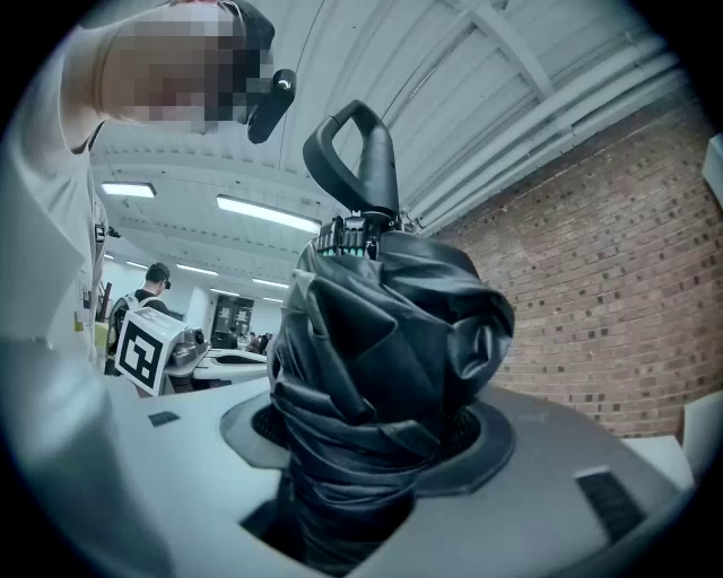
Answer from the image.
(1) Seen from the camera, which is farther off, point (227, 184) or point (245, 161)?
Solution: point (227, 184)
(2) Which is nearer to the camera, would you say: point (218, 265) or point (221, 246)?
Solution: point (221, 246)
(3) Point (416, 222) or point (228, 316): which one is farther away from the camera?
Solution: point (228, 316)
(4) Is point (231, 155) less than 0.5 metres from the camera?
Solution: No
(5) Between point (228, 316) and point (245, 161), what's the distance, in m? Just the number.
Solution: 4.16
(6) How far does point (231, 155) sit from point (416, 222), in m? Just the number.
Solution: 2.04
